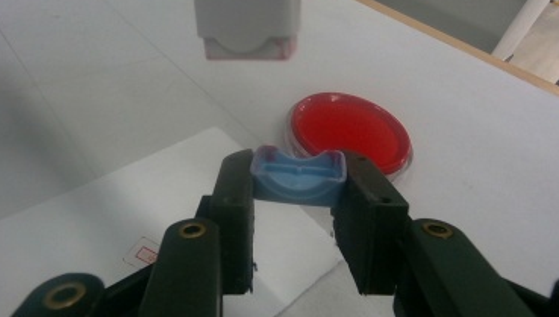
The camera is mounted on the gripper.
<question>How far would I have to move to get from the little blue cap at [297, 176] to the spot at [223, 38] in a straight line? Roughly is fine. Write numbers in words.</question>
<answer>four centimetres</answer>
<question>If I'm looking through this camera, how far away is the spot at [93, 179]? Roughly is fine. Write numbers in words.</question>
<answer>sixteen centimetres</answer>
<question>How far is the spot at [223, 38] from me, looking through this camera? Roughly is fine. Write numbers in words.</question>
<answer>eight centimetres</answer>
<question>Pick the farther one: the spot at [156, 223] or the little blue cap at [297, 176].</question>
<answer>the spot at [156, 223]</answer>
